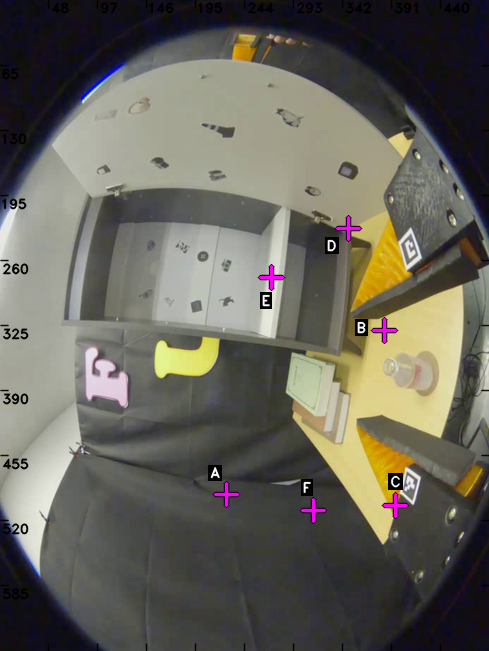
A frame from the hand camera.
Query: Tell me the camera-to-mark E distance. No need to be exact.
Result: 600 mm
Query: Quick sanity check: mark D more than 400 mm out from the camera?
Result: yes
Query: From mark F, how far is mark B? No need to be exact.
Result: 865 mm
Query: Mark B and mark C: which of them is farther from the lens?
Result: mark B
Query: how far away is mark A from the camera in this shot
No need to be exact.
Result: 813 mm
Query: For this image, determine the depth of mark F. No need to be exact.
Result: 728 mm
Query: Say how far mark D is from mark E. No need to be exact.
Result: 299 mm
